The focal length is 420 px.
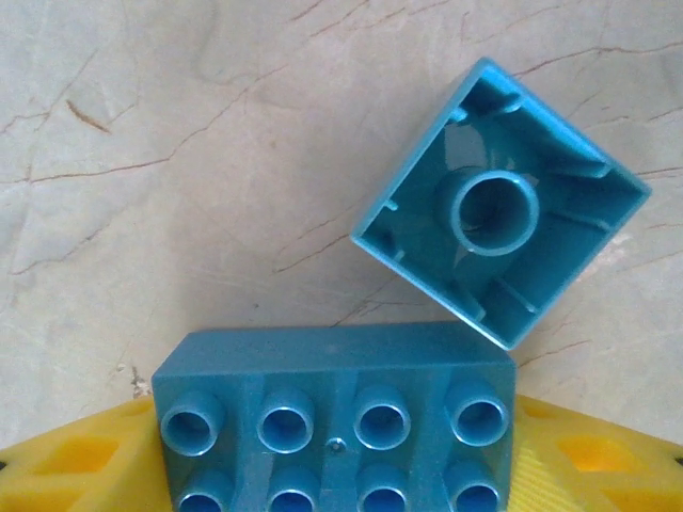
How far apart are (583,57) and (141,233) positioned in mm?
93

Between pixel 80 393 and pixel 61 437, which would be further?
pixel 80 393

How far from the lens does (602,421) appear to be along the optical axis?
0.074 metres

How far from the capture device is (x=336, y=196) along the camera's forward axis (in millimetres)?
84

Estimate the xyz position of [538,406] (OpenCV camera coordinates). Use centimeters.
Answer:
(3.9, 2.9, 8.1)

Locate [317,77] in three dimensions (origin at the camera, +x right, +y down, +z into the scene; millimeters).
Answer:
(-3, -34, 79)

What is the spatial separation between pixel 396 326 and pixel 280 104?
51 mm

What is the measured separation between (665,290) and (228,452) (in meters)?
0.092

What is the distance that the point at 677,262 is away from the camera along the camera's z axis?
0.084 metres

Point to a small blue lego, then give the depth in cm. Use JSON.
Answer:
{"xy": [499, 203], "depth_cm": 7.6}

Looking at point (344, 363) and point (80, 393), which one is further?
point (80, 393)

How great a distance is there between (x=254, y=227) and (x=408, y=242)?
0.104ft

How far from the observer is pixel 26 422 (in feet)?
0.329

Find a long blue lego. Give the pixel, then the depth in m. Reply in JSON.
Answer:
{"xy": [333, 416], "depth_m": 0.072}

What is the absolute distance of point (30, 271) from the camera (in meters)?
0.091

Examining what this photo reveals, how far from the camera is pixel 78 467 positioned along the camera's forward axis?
0.232 ft

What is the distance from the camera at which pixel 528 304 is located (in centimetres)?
6.5

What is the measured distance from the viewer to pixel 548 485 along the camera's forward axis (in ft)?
0.212
